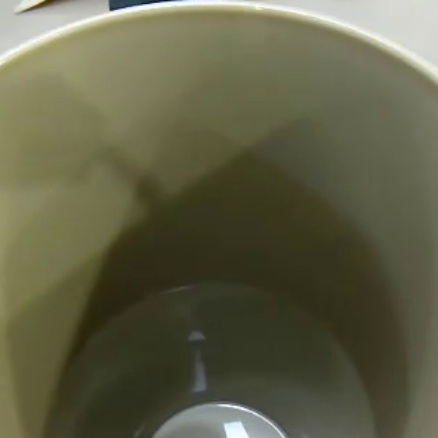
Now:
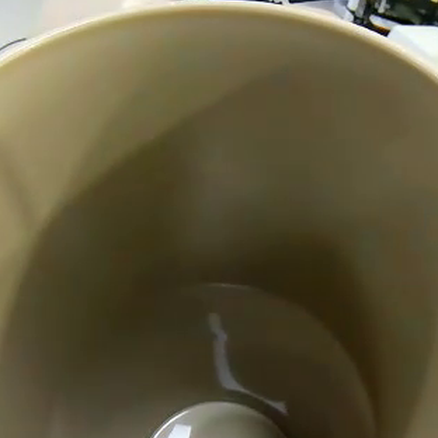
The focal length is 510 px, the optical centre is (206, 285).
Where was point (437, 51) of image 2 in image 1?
out of view
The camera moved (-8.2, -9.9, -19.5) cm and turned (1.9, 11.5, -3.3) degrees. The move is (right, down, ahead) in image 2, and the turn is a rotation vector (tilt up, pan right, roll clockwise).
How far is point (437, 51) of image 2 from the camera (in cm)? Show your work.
Match in image 1: out of view, so can't triangulate
Depth by eye ≈ 225.0 cm
